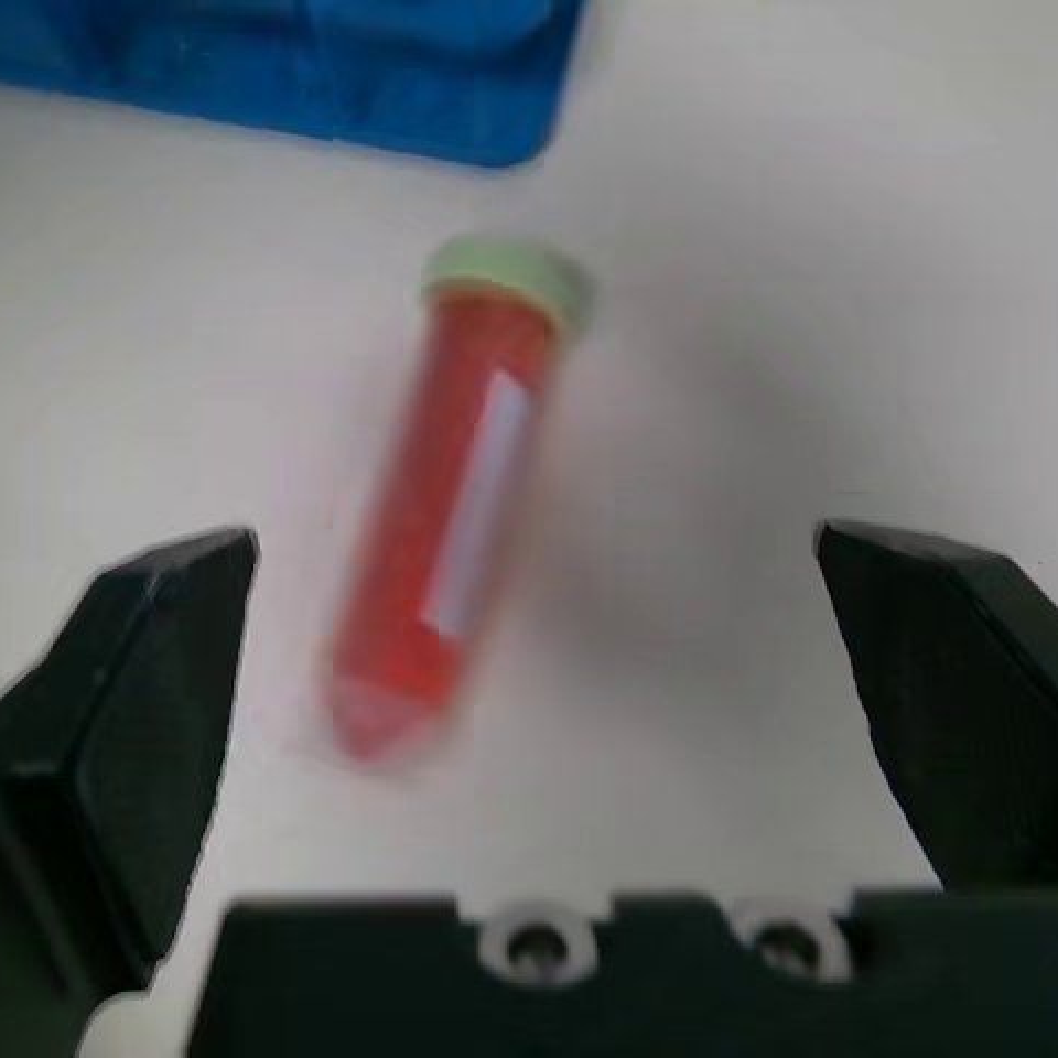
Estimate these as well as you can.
Question: Does the red tube near (x=435, y=523) have a width larger than 10 millimeters?
Answer: yep

Question: What's your best estimate of how long the red tube near (x=435, y=523) is?
Answer: 116 millimeters

Question: Give the depth of the red tube near (x=435, y=523) relative to the camera.
Answer: 177 millimeters

